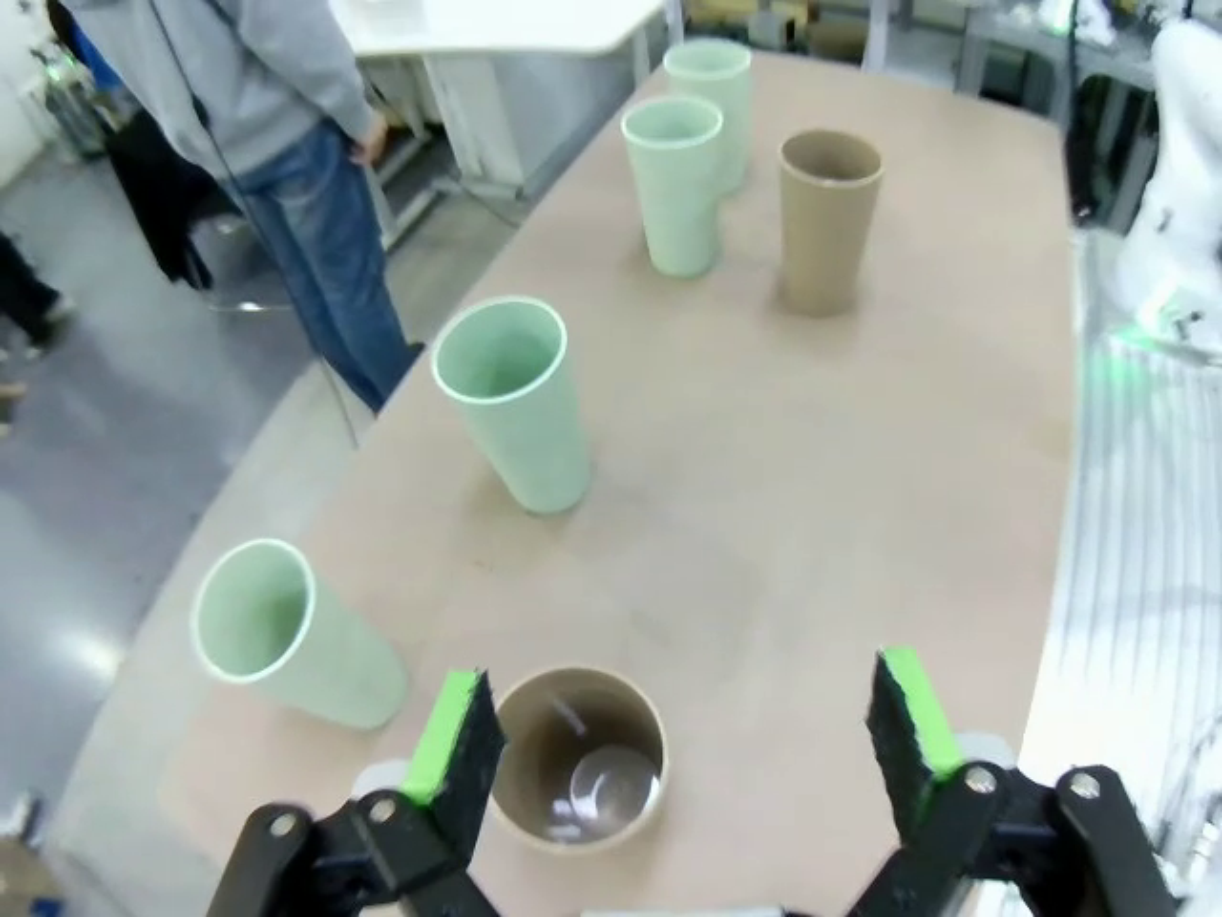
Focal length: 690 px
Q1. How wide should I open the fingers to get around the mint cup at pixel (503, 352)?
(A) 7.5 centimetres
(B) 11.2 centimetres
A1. (A)

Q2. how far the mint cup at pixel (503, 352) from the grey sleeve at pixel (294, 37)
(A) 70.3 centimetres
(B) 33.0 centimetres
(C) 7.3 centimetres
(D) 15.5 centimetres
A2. (A)

